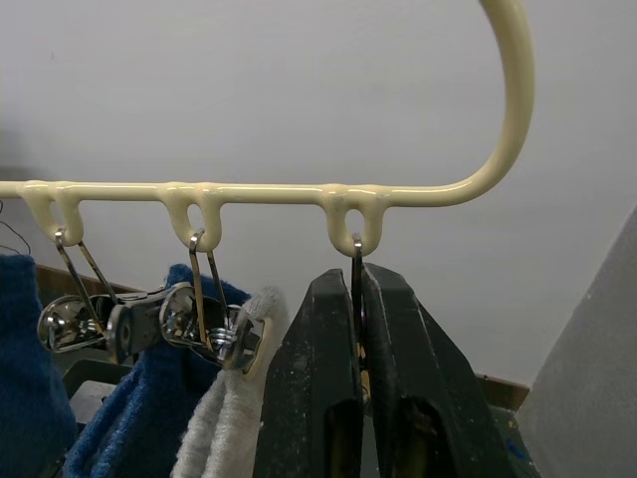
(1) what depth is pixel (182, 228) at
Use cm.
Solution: 12 centimetres
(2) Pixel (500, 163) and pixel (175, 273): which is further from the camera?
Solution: Pixel (175, 273)
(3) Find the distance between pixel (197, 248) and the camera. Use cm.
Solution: 12 centimetres
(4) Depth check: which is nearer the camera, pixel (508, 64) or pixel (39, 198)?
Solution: Pixel (508, 64)
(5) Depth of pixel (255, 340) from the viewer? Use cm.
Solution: 12 centimetres
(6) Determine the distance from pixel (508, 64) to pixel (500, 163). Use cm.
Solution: 2 centimetres
